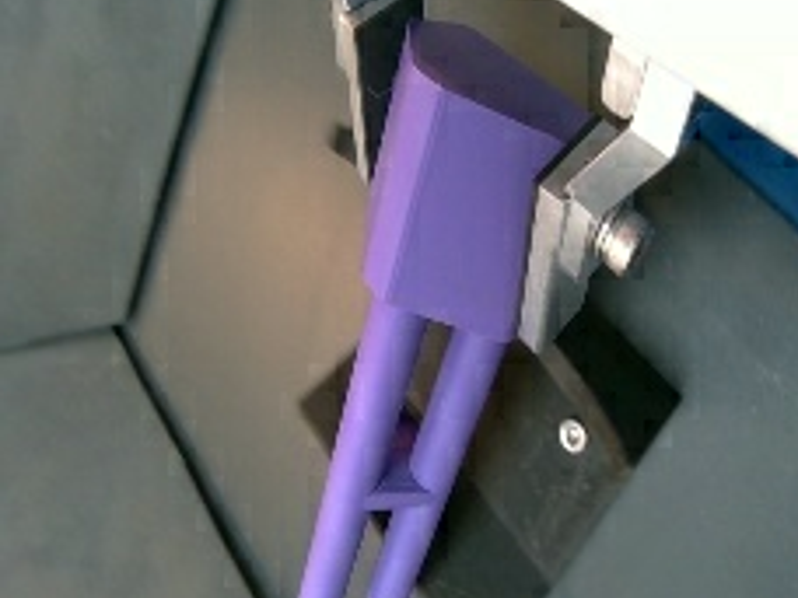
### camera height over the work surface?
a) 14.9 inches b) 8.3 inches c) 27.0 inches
b

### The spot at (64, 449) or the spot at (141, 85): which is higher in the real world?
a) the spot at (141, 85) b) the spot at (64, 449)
b

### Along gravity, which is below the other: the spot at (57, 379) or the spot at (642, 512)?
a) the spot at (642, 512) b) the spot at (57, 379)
a

